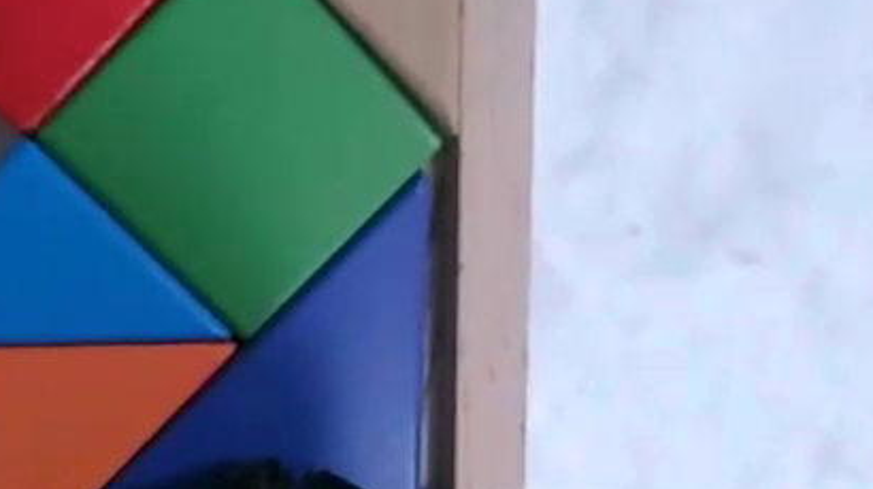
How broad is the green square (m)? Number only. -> 0.034
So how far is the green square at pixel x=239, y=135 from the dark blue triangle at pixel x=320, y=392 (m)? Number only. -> 0.033
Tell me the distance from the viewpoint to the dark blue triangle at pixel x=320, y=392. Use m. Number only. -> 0.122
